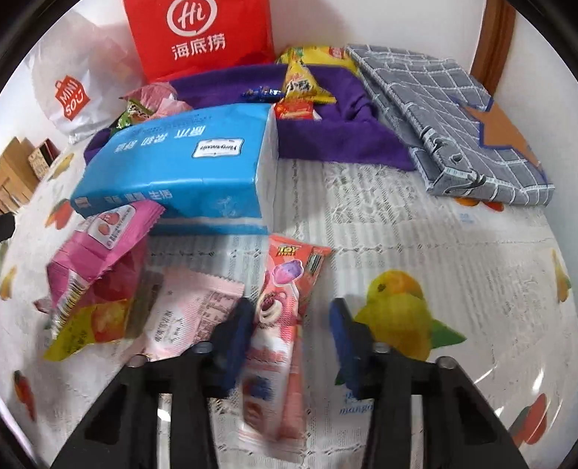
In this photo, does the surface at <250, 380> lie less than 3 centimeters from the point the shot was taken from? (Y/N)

N.

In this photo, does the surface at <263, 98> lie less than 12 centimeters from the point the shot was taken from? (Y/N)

N.

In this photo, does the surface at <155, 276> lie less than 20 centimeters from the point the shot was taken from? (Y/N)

Y.

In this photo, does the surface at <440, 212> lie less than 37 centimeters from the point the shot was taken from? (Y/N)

Y.

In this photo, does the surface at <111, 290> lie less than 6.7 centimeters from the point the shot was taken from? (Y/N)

N.

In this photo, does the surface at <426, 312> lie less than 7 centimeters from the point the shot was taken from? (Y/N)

N.

